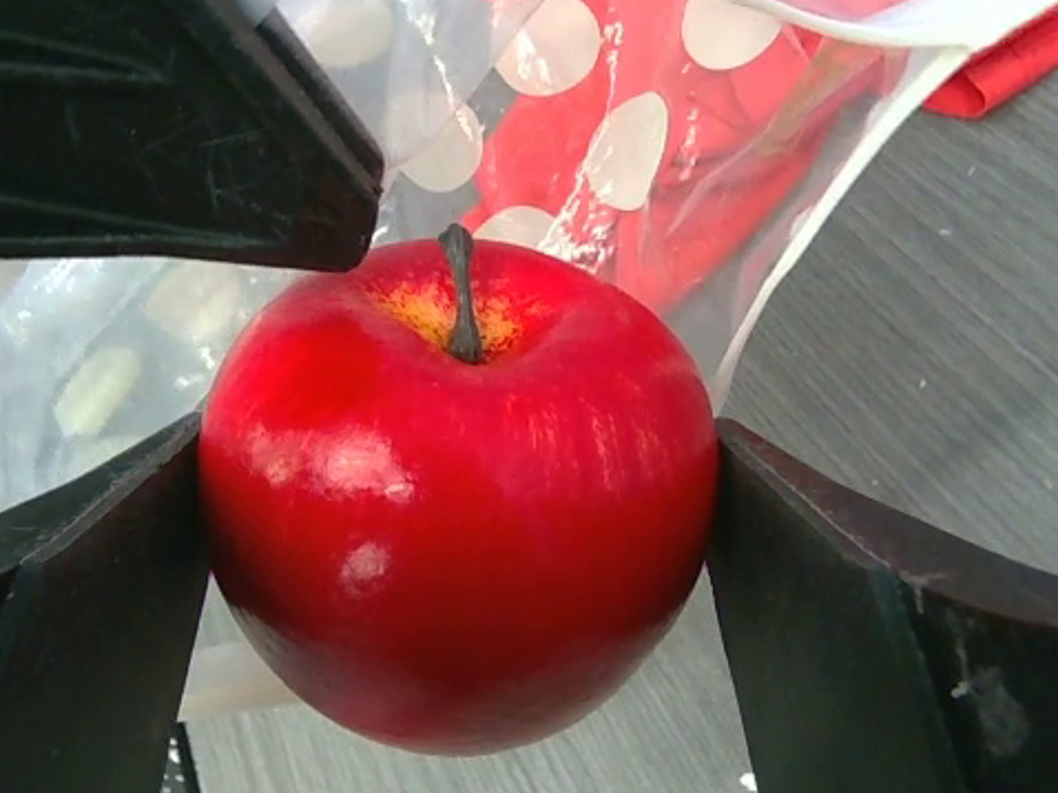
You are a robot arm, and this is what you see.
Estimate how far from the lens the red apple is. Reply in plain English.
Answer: The red apple sits about 10.0 cm away.
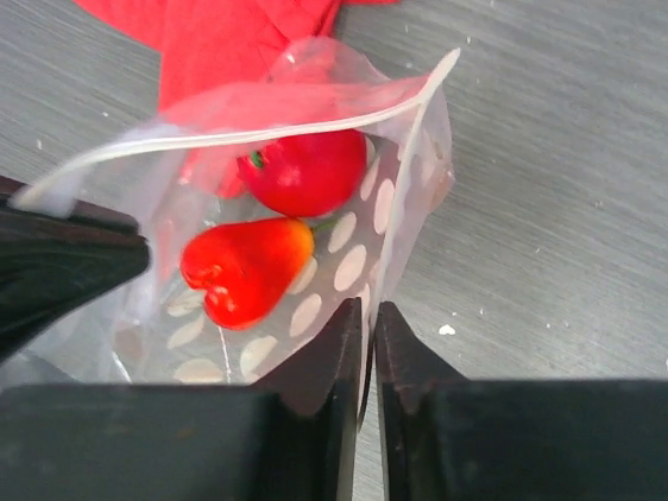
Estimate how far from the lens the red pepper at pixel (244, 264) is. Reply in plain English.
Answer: The red pepper at pixel (244, 264) sits about 26.5 cm away.
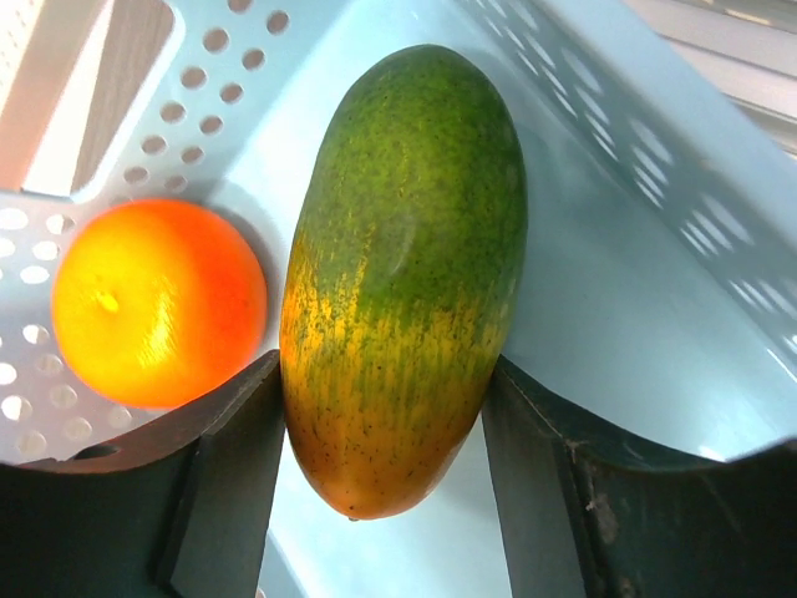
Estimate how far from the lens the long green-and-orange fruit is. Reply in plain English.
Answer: The long green-and-orange fruit sits about 9.8 cm away.
